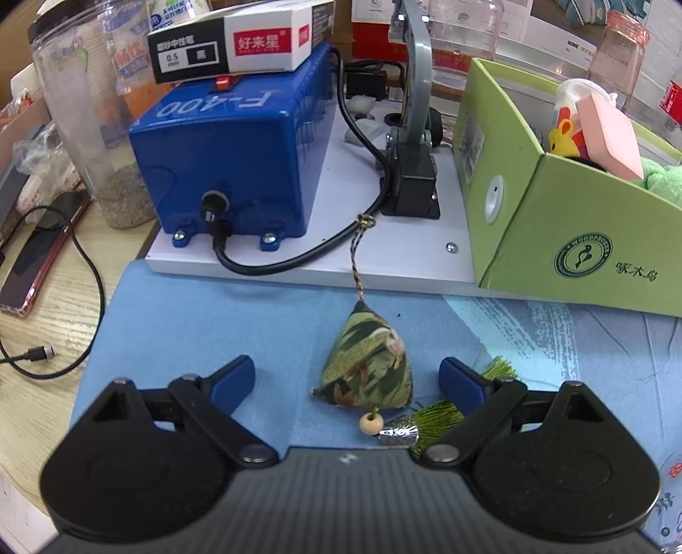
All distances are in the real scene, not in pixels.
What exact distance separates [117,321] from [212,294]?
0.229 feet

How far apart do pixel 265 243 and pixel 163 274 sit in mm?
76

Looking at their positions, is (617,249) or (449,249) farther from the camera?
(449,249)

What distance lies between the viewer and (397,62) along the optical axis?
32.1 cm

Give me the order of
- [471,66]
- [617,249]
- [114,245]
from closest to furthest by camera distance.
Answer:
[617,249]
[471,66]
[114,245]

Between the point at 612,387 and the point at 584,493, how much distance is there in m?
0.165

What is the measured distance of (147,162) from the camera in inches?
5.44

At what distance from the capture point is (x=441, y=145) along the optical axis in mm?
252

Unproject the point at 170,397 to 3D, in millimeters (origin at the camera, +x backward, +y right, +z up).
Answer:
(-80, -55, -35)

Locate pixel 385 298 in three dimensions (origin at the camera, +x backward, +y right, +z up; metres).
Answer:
(-0.178, 0.019, -0.008)

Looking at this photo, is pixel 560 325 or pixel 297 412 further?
pixel 560 325

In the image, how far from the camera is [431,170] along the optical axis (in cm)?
17.9

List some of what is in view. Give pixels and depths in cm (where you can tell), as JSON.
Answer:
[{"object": "camouflage-patterned sachet", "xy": [367, 367], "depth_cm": 11.9}, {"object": "green box", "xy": [554, 222], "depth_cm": 11.8}, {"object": "blue cloth", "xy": [192, 298], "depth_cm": 17.3}, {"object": "pink sponge", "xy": [610, 137]}]

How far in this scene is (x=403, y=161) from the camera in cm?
18.2

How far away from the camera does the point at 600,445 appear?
0.049 m

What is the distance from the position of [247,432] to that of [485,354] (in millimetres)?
136

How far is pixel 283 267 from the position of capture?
6.47 inches

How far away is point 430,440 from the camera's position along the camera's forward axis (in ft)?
0.429
